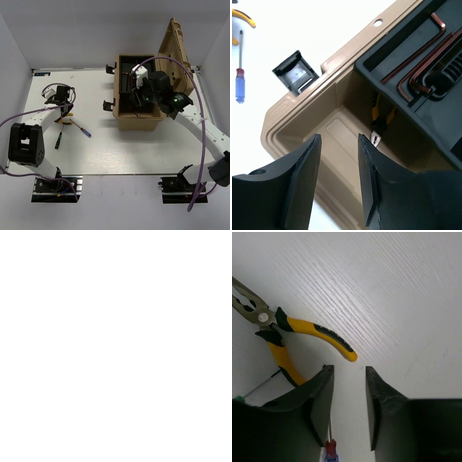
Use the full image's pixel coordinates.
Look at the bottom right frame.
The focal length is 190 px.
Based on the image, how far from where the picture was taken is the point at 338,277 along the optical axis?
0.663 feet

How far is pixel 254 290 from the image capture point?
0.614ft

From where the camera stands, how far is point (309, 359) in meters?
0.212

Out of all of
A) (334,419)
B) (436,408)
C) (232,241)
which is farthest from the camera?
(334,419)

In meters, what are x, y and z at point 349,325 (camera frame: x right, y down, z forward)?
(0.003, -0.025, 0.215)

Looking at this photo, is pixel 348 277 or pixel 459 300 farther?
pixel 459 300

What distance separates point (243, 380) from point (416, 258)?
0.779ft

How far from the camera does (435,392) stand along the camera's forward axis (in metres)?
0.260

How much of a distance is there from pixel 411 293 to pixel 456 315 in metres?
0.075

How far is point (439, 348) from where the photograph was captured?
24.8cm

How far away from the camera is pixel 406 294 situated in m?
0.223

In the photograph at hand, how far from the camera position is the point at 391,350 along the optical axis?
232 mm

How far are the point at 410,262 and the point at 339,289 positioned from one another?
0.091 m

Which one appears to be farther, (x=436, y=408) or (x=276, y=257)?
(x=276, y=257)

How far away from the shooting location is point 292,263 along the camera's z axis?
0.190 m

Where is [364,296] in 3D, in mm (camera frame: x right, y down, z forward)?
(19, -57, 212)

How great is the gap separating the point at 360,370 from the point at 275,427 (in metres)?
0.180
